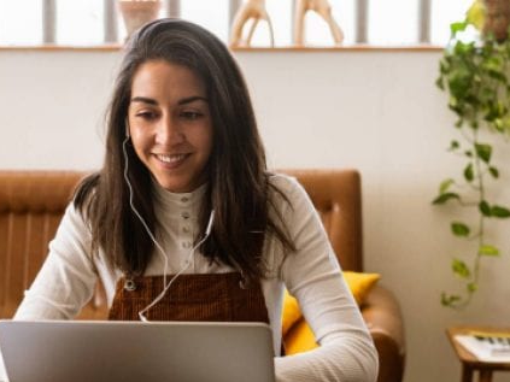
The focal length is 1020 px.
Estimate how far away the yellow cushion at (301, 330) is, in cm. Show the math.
Edges: (282, 314), (380, 279)
Actual size ≈ 25.0 cm
Size in the image = √((380 − 282)² + (314 − 279)²) = 104 px
Depth = focal length × actual size / size in the image = 1020 × 25.0 / 104 = 245.2 cm
